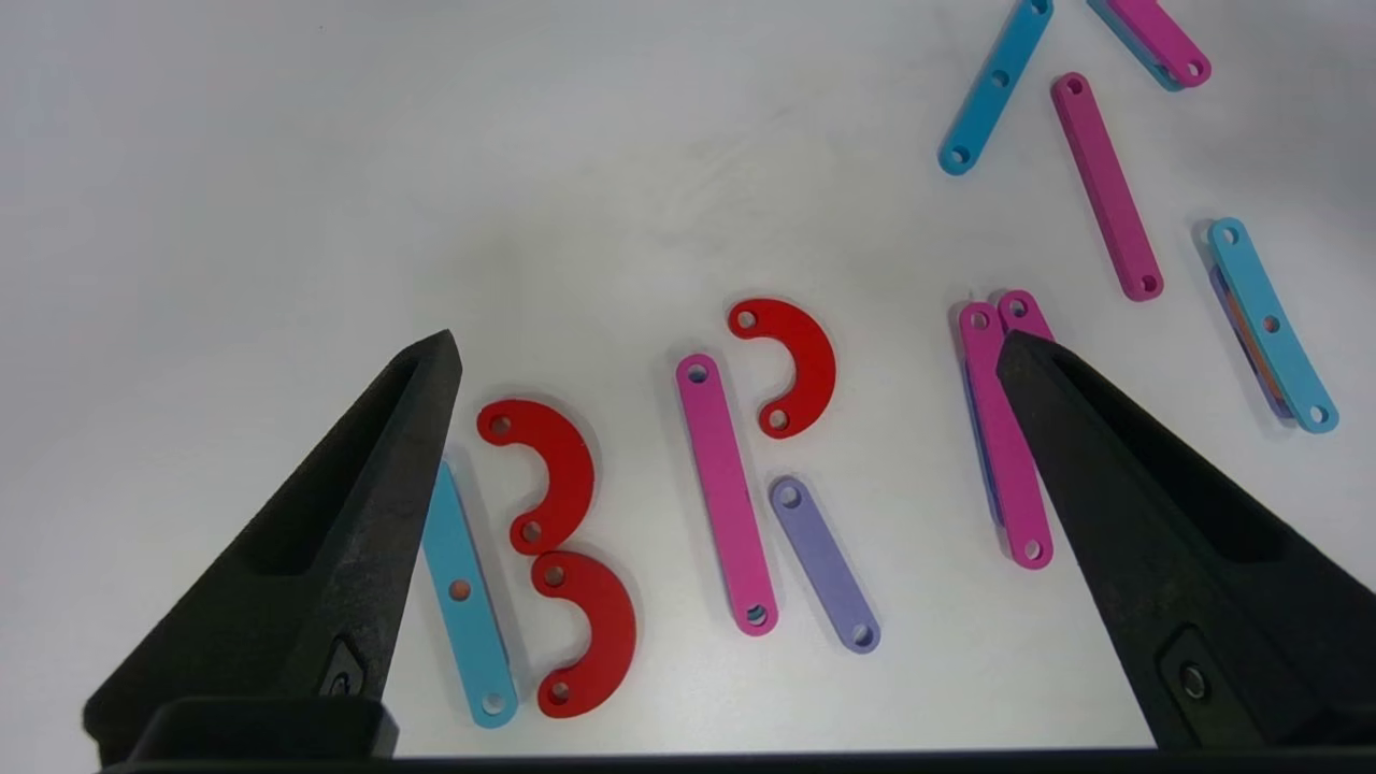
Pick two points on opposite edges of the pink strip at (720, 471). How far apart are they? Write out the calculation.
Actual size: about 13.2 cm
Edges: (692, 355), (761, 635)
Apparent size = sqrt((761 - 692)^2 + (635 - 355)^2) = 288 px
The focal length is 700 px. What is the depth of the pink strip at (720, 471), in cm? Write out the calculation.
Depth = focal length * actual size / apparent size = 700 * 13.2 / 288 = 32.1 cm
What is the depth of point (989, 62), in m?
0.37
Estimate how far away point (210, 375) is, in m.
0.32
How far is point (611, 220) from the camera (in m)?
0.34
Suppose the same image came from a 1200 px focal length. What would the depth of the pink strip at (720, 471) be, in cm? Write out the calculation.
Depth = focal length * actual size / apparent size = 1200 * 13.2 / 288 = 55.0 cm
